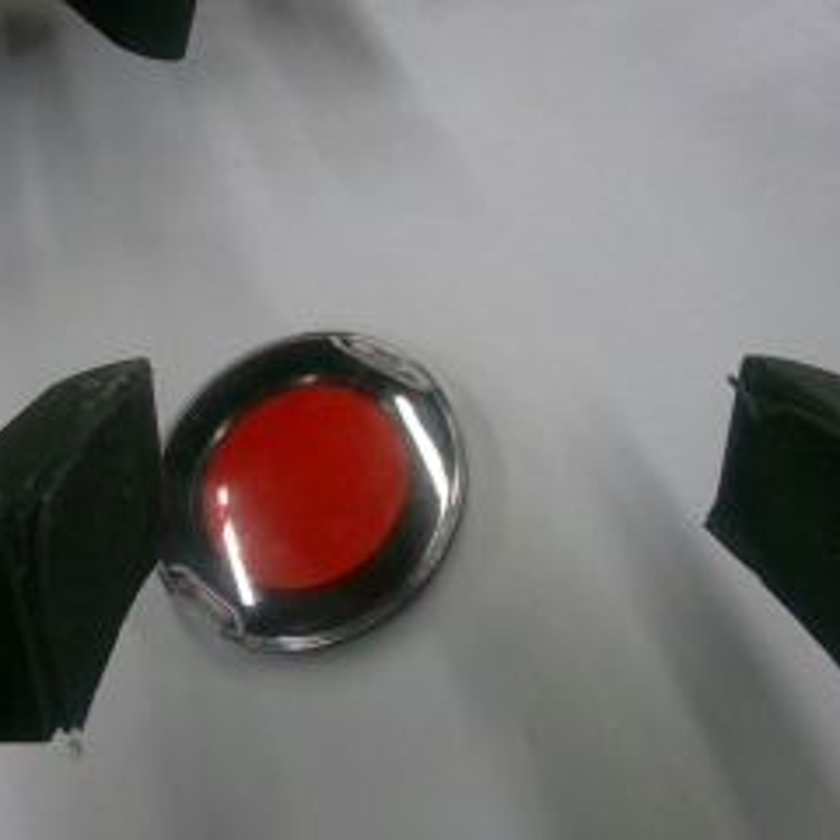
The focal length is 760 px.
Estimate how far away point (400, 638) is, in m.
0.130
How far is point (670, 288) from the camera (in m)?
0.146
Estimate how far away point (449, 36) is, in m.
0.196
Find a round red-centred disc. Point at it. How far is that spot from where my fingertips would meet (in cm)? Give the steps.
Where the fingertips would meet: at (447, 464), depth ≈ 11.2 cm
Round red-centred disc: at (309, 467), depth ≈ 14.0 cm
Forward = object depth - fingertip depth = 14.0 - 11.2 = 2.8 cm
Right of the fingertips ≈ -2.3 cm
Down from the fingertips ≈ 0.2 cm
Straight-line distance = √(forward² + right² + down²) = √(2.8² + (-2.3)² + 0.2²) = 3.6 cm
